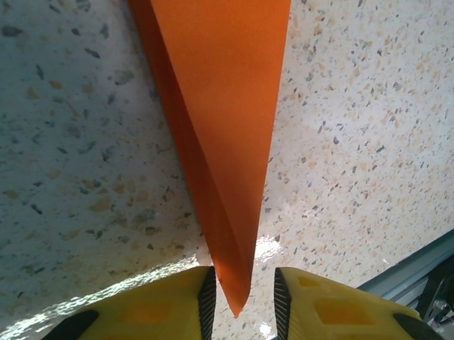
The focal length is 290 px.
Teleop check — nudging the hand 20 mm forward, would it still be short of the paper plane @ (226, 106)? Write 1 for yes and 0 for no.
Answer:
0
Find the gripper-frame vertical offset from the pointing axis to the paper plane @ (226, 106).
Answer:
up by 53 mm
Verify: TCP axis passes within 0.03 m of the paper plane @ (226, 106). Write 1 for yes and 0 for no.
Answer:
0
